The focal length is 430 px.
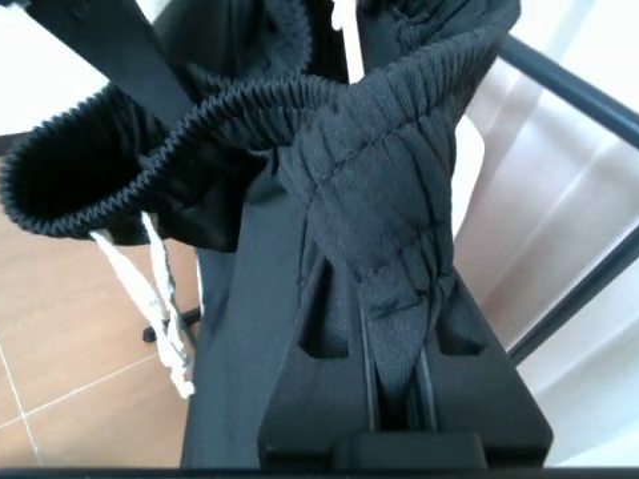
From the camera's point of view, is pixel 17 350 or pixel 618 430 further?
pixel 17 350

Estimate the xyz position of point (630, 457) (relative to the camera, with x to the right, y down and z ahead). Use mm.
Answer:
(544, 382, 716)

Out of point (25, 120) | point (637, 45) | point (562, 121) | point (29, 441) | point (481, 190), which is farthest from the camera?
point (25, 120)

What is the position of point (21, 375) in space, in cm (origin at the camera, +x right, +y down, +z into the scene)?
(-81.0, 37.3, 121.2)

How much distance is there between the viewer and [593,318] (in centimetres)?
71.7

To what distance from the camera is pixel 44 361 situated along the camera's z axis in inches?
49.32

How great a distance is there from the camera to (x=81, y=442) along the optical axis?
1.135 m

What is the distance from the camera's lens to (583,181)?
2.145ft

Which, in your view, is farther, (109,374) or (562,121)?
(109,374)

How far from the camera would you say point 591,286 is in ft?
1.369

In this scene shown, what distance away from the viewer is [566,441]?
2.690ft

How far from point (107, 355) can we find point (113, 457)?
0.995ft

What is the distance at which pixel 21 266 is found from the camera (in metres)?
1.443

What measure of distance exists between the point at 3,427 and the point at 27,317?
0.332m

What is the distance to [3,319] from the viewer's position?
1304mm

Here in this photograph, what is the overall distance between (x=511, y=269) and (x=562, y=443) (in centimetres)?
37.0

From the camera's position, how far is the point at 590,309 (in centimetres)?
71.2

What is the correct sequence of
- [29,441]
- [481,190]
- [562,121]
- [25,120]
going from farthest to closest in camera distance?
[25,120] → [29,441] → [481,190] → [562,121]

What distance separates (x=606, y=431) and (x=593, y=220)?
399 millimetres

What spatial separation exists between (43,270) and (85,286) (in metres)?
0.148

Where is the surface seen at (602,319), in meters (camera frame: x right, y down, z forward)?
(0.486, 0.138, 0.708)

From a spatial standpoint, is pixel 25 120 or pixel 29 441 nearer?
pixel 29 441

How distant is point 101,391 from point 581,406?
3.934 ft
